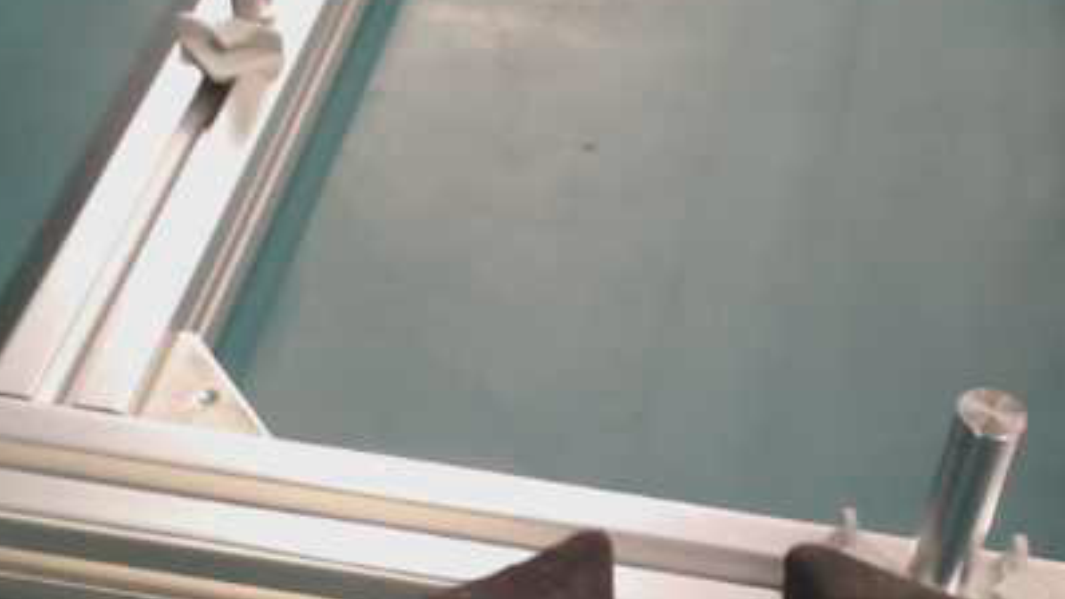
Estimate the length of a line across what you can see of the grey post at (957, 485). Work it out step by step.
Actual size ~ 1.2 cm
Edge pixels: (935, 478), (998, 499)
Size in the image = sqrt((998 - 935)**2 + (499 - 478)**2) = 66 px
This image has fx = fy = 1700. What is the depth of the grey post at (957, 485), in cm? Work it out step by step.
Depth = focal length * actual size / size in the image = 1700 * 1.2 / 66 = 30.9 cm
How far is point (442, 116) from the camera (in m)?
0.46
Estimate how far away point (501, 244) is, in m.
0.42
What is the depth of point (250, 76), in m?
0.42
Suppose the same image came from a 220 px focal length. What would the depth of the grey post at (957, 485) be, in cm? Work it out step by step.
Depth = focal length * actual size / size in the image = 220 * 1.2 / 66 = 4.0 cm
